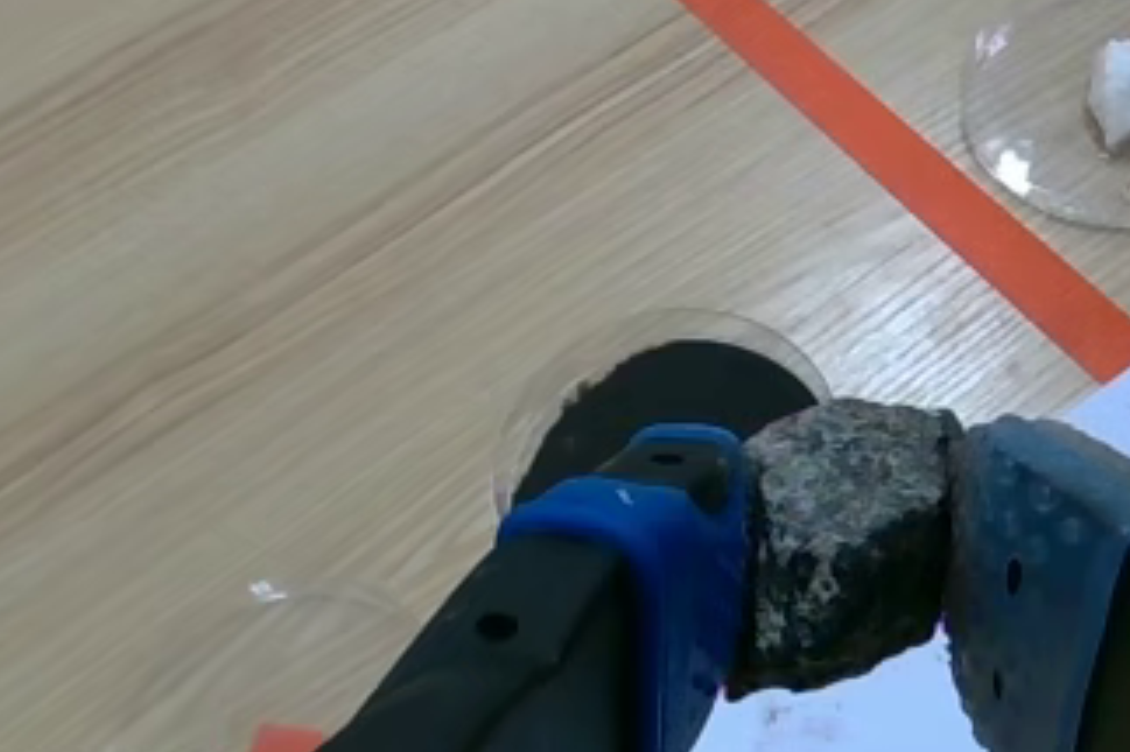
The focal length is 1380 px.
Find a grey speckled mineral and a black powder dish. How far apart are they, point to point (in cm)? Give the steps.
Grey speckled mineral: at (837, 512), depth ≈ 13.8 cm
Black powder dish: at (648, 376), depth ≈ 35.7 cm
Offset in the image plane ≈ 4.4 cm
Depth offset = 35.7 - 13.8 = 21.9 cm
Straight-line distance = √(offset in the image plane² + depth offset²) = √(4.4² + 21.9²) = 22.3 cm
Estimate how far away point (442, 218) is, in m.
0.397
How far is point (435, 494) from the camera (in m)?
0.350
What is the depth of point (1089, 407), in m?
0.338
